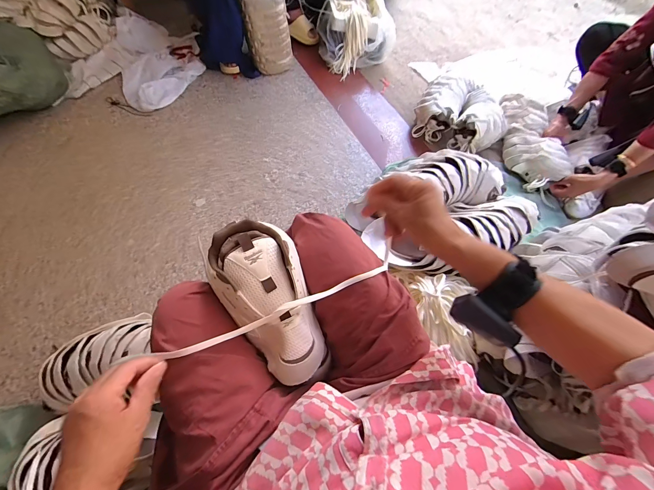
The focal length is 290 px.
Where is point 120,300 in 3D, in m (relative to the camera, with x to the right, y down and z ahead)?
(-0.617, 0.167, 0.871)

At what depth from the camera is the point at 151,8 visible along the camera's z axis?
5.037ft

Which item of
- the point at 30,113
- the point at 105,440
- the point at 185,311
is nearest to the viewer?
the point at 105,440

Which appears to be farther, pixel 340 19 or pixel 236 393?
pixel 340 19

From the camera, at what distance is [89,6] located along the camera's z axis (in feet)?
4.34

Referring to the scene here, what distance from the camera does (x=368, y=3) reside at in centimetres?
145.6

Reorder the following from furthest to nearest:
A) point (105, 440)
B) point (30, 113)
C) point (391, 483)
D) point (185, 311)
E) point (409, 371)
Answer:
1. point (30, 113)
2. point (185, 311)
3. point (409, 371)
4. point (105, 440)
5. point (391, 483)

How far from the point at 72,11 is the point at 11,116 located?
52.5 centimetres

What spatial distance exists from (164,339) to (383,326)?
11.21 inches

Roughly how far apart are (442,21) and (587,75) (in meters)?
0.98

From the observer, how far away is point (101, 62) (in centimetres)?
134.9

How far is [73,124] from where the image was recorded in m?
1.21

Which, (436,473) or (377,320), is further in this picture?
(377,320)

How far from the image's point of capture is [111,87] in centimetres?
128.2

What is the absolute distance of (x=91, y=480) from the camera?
0.799 ft

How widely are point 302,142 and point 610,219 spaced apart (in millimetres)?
940

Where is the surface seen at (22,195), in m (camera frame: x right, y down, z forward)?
(-1.093, -0.178, 1.047)

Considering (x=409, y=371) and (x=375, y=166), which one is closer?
(x=409, y=371)

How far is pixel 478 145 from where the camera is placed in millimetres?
1099

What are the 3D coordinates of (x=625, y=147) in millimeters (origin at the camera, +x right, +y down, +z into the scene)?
(966, -315, 943)

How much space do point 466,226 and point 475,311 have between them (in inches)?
22.14

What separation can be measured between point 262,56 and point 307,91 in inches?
9.49

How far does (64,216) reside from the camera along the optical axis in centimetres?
100.8
